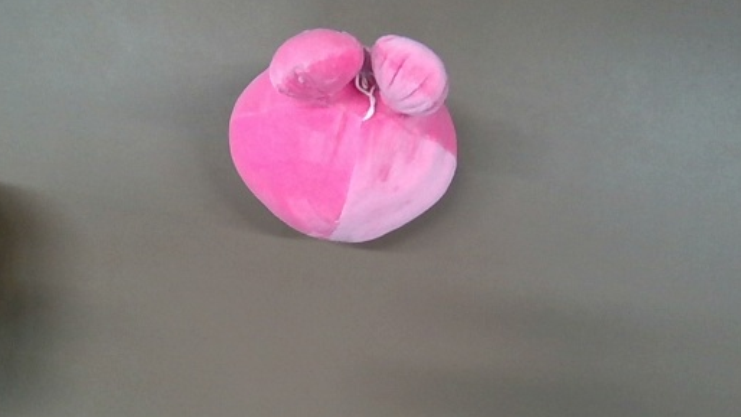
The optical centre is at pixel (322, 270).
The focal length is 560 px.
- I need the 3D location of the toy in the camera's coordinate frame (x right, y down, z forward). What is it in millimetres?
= (14, -97, 399)
